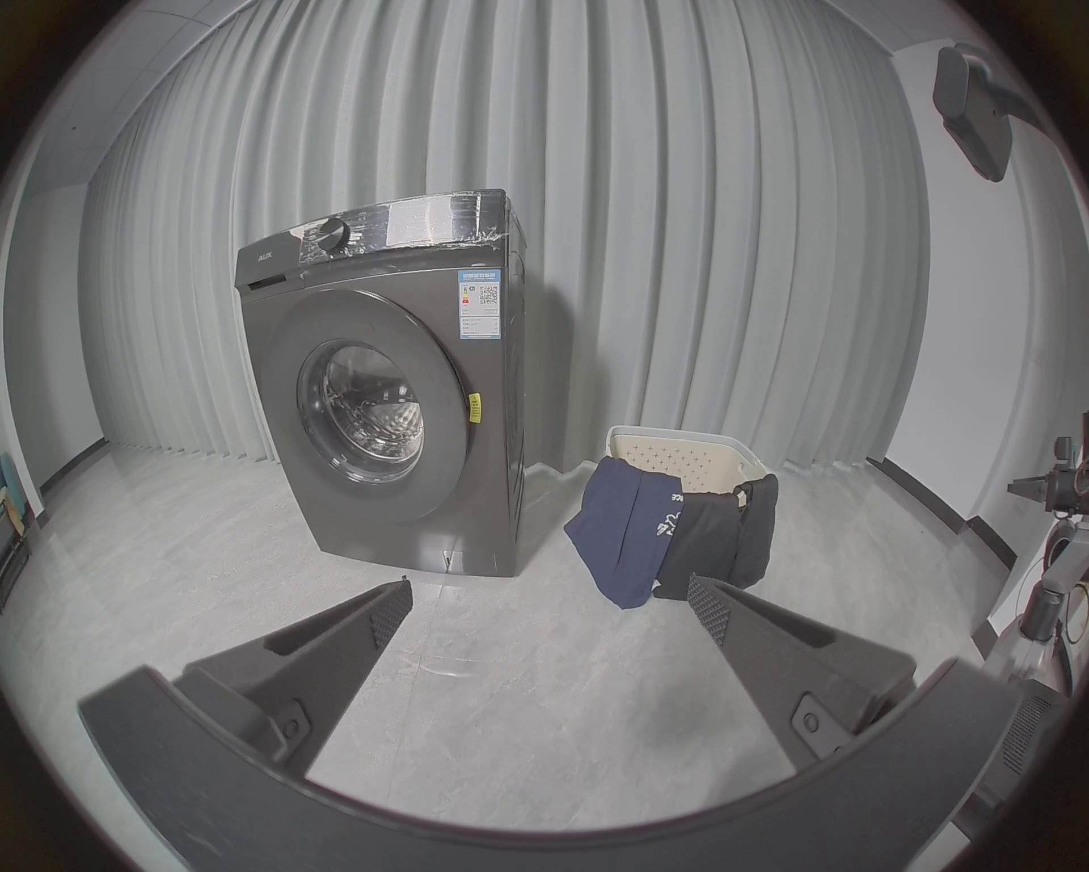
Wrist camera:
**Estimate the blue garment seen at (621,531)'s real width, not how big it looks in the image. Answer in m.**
0.207

